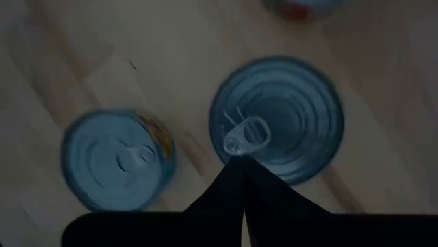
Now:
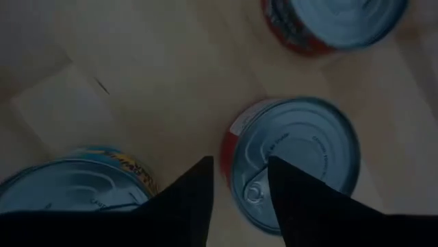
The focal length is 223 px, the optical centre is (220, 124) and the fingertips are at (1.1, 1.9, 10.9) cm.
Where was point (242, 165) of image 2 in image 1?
[221, 120]
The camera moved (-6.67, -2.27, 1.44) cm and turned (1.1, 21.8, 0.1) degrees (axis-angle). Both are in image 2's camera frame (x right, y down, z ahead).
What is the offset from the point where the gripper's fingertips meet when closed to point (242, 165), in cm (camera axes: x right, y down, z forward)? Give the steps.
Same point in image 1: (221, 120)
Lens distortion: small
Corrected for the turn = (221, 120) rotated by (-1.1, -21.8, -0.1) degrees = (132, 124)
Disparity in x = 132 - 242 = -110 px
Pixels from centre = 132 - 220 = -88 px
Depth = (focal length × move right - pixels from centre × move ahead) / disparity = (223 × (-6.67) - (-88) × 1.44) / (-110) = (-1487.41 - (-126.72)) / (-110) = -1360.69 / (-110) = 12.4 cm
Right of the camera = (x - centre x) × depth / focal length = (242 - 220) × 12.4 / 223 = 1.2 cm
Down from the camera = (y - centre y) × depth / focal length = (165 - 124) × 12.4 / 223 = 2.3 cm
From the fingertips = (right, down, depth) - fingertips = (1.2, 2.3, 12.4) - (1.1, 1.9, 10.9) = (0.1, 0.4, 1.5) cm
Would closing now pinch that exact spot? maybe
